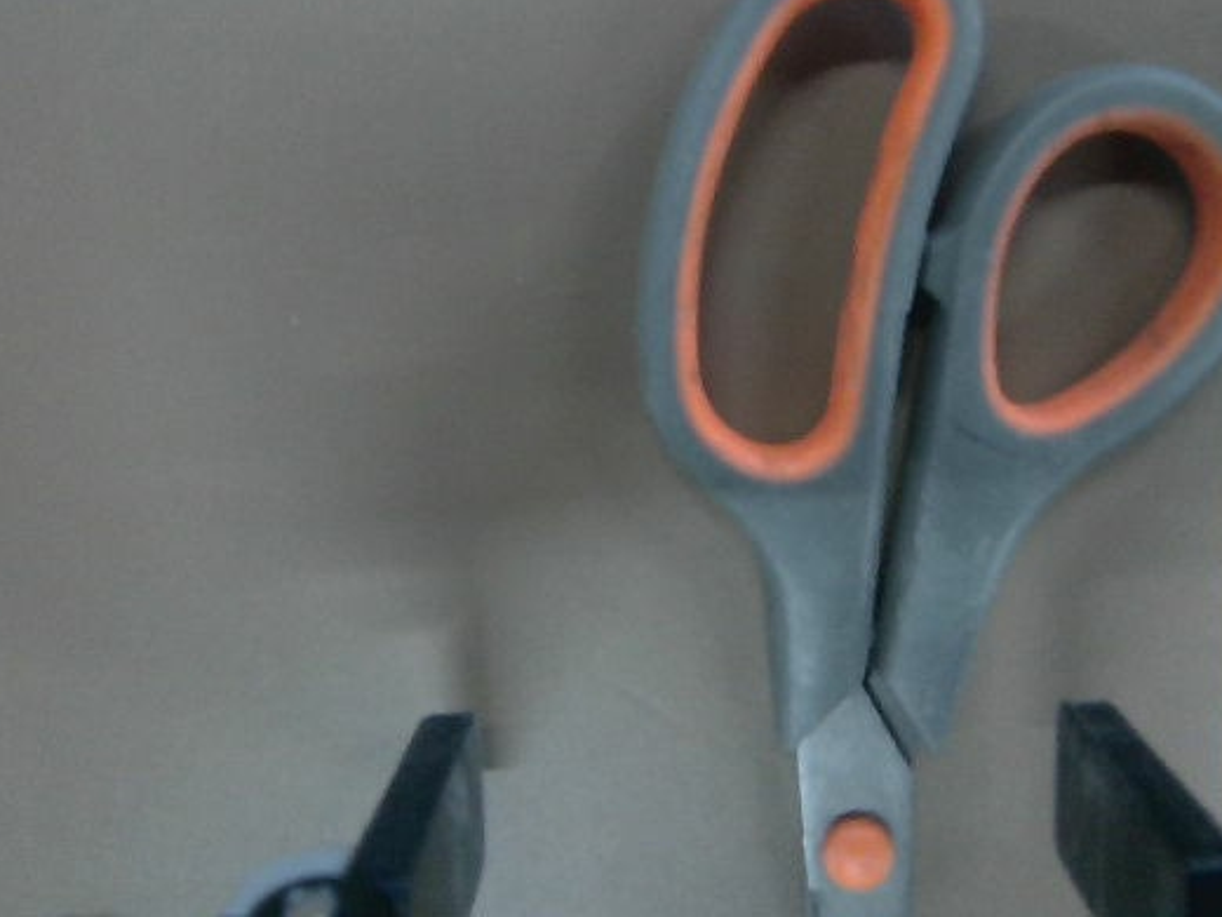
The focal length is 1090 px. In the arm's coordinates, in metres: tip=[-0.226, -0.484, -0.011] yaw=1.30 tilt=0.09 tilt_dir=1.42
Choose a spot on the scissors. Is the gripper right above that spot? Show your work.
Scissors: at (882, 530)
Where the gripper would land: (762, 748)
Error right in the picture ≈ 0.014 m
Error up in the picture ≈ 0.035 m
Picture right, in the arm's axes = (cos(yaw), sin(yaw)) = (cos(1.30), sin(1.30)) = (0.267, 0.964)
Picture up, in the arm's axes = (-sin(yaw), cos(yaw)) = (-0.964, 0.267)
Move = error right × picture right + error up × picture up = 0.014 × (0.267, 0.964) + 0.035 × (-0.964, 0.267) = (-0.030, 0.023) m
Goal = tip + move = (-0.226, -0.484) + (-0.030, 0.023) = (-0.256, -0.461) m
Length of the move = √((-0.030)² + 0.023²) = 0.038 m
Lined up (within 0.02 m)? 0.038 ≥ 0.02, so no
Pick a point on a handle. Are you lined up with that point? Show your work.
Handle: at (809, 494)
Where the gripper would land: (762, 748)
Error right in the picture ≈ 0.004 m
Error up in the picture ≈ 0.042 m
Picture right, in the arm's axes = (cos(yaw), sin(yaw)) = (cos(1.30), sin(1.30)) = (0.267, 0.964)
Picture up, in the arm's axes = (-sin(yaw), cos(yaw)) = (-0.964, 0.267)
Move = error right × picture right + error up × picture up = 0.004 × (0.267, 0.964) + 0.042 × (-0.964, 0.267) = (-0.039, 0.015) m
Goal = tip + move = (-0.226, -0.484) + (-0.039, 0.015) = (-0.265, -0.469) m
Length of the move = √((-0.039)² + 0.015²) = 0.042 m
Lined up (within 0.02 m)? 0.042 ≥ 0.02, so no
